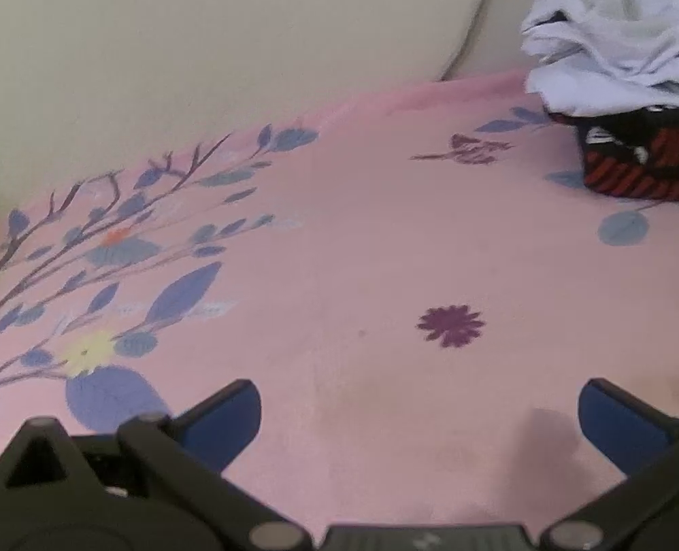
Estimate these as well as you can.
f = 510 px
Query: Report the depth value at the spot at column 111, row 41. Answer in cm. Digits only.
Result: 38
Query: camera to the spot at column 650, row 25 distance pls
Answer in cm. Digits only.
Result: 25
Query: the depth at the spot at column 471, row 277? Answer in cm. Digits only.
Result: 23
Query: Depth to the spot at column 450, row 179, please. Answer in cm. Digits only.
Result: 32
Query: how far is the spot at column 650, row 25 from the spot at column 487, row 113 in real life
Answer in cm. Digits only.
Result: 18
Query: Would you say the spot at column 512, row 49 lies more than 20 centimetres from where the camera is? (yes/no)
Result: Yes.
